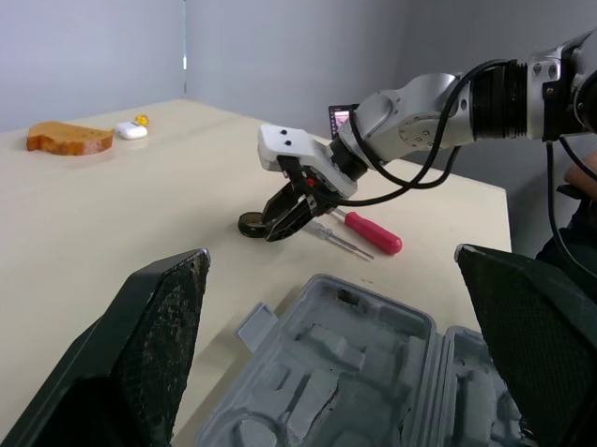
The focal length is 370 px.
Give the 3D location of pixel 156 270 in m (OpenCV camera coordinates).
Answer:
(-0.030, 0.010, 0.078)

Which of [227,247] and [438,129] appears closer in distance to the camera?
[438,129]

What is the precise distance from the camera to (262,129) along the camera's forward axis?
1.140ft

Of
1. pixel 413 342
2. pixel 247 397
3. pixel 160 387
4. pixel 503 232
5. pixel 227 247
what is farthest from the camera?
pixel 503 232

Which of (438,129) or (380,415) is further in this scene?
(438,129)

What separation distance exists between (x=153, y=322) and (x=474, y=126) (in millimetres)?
296

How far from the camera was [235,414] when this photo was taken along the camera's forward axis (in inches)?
8.72

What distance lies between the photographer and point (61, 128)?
1.888ft

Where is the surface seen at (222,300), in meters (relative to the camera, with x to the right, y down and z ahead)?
(-0.064, 0.066, 0.317)

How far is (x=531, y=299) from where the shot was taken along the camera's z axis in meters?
0.070

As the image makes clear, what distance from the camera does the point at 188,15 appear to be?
0.909 meters

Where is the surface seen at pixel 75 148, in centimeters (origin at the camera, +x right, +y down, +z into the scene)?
(-32.9, -11.1, 54.7)

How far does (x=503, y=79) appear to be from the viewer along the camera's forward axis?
0.899ft

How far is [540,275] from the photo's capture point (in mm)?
71

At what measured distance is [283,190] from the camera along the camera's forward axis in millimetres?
390

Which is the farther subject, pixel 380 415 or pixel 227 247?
pixel 227 247

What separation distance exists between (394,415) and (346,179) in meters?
0.212

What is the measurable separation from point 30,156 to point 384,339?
530 millimetres

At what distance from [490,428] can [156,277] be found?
0.850 feet

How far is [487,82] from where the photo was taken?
0.281 meters

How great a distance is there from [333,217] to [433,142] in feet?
0.627

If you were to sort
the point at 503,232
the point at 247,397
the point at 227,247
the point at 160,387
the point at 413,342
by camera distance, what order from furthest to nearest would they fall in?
the point at 503,232 → the point at 227,247 → the point at 413,342 → the point at 247,397 → the point at 160,387

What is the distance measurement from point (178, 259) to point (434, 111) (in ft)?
0.885
